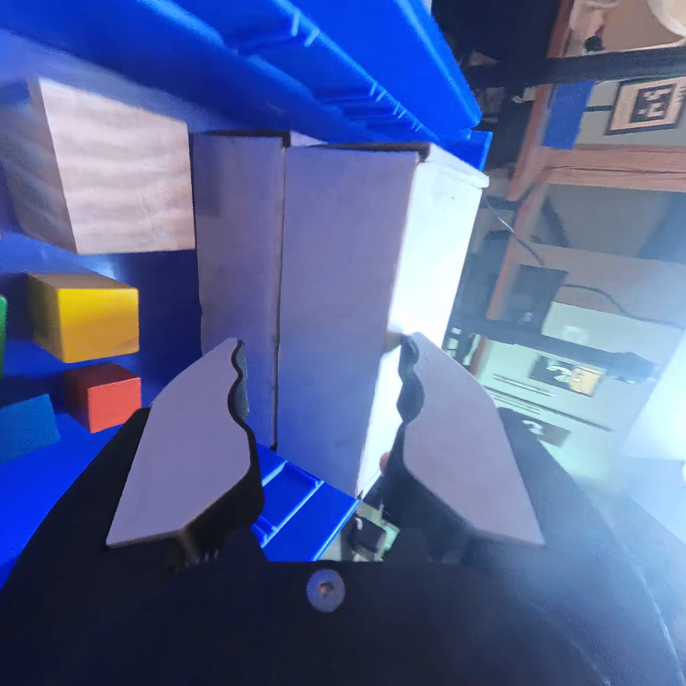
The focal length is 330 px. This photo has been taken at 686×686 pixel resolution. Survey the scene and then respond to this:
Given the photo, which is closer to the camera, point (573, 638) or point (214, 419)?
point (573, 638)

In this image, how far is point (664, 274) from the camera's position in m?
3.755

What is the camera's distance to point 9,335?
0.108 metres

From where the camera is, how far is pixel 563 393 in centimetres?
468.2

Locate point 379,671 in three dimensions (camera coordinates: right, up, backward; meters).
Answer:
(0.005, -0.042, -0.040)

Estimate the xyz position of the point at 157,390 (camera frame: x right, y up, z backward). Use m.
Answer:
(-0.099, -0.026, -0.167)

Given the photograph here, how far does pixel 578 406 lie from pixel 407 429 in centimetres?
565.2

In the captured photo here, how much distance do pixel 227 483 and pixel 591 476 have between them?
19.829 feet

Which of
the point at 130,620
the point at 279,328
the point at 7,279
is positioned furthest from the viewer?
the point at 279,328

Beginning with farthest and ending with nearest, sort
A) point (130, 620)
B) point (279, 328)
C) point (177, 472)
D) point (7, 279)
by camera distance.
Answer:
point (279, 328) → point (7, 279) → point (177, 472) → point (130, 620)

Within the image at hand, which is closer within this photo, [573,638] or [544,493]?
[573,638]

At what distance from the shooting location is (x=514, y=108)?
1.249 m

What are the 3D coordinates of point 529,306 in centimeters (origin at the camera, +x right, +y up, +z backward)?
(80.7, 15.3, -149.0)

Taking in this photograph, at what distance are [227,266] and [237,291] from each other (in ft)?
0.040

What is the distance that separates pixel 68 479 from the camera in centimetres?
13.9

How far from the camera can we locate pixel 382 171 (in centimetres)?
11.1

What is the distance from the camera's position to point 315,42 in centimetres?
9.7

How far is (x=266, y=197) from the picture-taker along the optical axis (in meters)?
0.135

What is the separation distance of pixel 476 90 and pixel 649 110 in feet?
5.280

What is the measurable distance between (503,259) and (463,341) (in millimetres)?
639

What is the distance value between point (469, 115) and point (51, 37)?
15.5 cm

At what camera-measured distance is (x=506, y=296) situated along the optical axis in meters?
1.388
